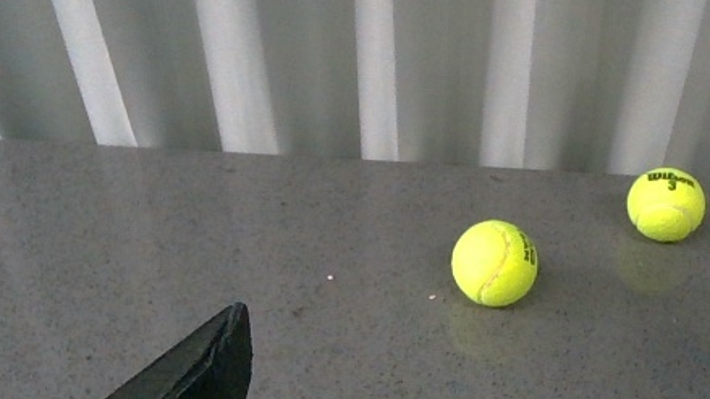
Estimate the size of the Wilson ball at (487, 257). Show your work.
Real size ≈ 6.8 cm
Edge pixels: (463, 233), (525, 294)
Apparent size = √((525 - 463)² + (294 - 233)²) = 87 px
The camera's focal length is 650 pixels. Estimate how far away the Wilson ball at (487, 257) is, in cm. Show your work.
Distance from the camera = focal length × real size / apparent size = 650 × 6.8 / 87 = 50.8 cm
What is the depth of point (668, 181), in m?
0.59
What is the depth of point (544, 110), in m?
0.68
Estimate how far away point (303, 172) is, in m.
0.69
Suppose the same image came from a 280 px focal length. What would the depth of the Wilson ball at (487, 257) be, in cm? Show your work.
Distance from the camera = focal length × real size / apparent size = 280 × 6.8 / 87 = 21.9 cm
